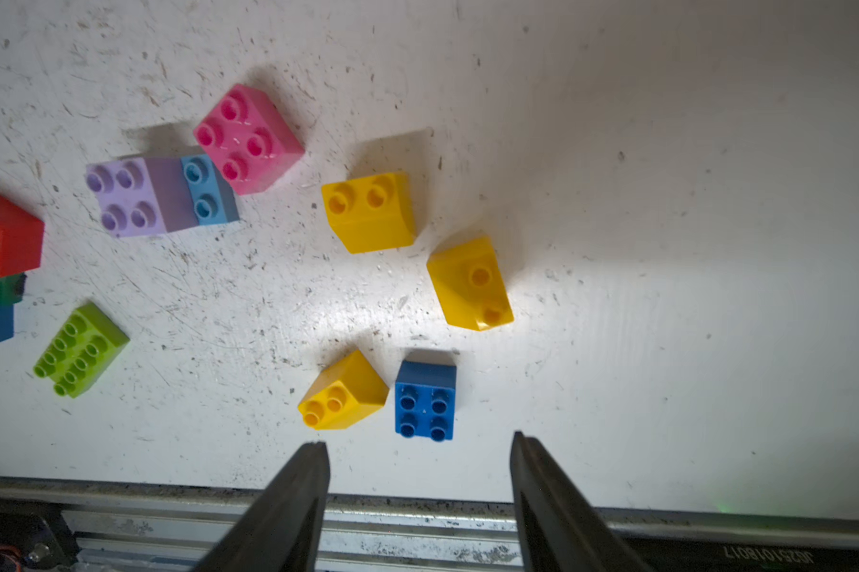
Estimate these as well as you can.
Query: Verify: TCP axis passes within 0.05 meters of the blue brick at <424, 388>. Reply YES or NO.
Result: YES
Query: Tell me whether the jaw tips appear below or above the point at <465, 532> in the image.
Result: above
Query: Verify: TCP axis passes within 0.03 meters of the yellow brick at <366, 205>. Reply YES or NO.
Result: NO
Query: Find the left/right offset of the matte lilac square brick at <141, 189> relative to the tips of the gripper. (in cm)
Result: left: 12.4 centimeters
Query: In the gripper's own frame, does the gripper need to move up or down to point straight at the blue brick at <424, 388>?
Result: down
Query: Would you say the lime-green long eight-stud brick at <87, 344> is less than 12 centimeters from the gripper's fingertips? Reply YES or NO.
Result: NO
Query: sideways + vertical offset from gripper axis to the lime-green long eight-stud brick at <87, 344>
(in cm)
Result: left: 20.1 centimeters, then down: 3.3 centimeters
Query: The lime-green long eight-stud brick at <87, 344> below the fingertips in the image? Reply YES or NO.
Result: NO
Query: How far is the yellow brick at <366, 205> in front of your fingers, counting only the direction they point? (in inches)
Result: 2.5 inches
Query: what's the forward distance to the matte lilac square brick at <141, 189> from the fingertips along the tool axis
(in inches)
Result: 3.2 inches
